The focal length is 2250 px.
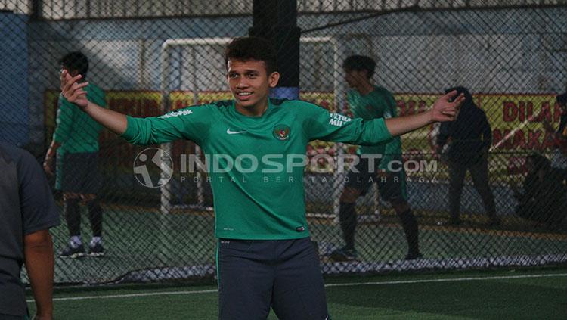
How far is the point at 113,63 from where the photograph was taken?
30250 mm

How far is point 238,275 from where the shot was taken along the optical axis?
9844mm

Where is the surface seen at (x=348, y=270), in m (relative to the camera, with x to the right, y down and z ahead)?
(0.53, 0.91, 18.59)

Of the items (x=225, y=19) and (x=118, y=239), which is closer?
(x=118, y=239)

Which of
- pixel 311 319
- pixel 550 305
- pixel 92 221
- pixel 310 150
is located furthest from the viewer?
pixel 310 150

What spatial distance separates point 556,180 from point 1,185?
14.9 metres

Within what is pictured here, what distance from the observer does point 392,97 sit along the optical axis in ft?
64.3

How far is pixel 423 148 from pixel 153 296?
331 inches

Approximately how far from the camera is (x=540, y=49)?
22266mm

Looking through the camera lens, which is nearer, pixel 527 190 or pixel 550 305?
pixel 550 305

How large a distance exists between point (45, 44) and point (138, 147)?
178 inches

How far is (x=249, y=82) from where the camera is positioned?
10164 millimetres

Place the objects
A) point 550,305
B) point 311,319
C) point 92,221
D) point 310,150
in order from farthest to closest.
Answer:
1. point 310,150
2. point 92,221
3. point 550,305
4. point 311,319

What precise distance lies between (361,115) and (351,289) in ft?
8.05

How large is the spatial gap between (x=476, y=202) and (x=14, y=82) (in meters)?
8.33

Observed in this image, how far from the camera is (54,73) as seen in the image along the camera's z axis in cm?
3123

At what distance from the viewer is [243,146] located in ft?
33.2

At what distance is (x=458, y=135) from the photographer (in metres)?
22.9

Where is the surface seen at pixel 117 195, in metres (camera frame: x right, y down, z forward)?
(-2.02, 0.43, 27.36)

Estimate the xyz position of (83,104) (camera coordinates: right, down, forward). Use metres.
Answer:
(-0.87, -0.24, 9.73)

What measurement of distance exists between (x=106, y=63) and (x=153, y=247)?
9459 mm

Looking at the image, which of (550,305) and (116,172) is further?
(116,172)

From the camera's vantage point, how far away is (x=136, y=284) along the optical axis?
17.7 meters
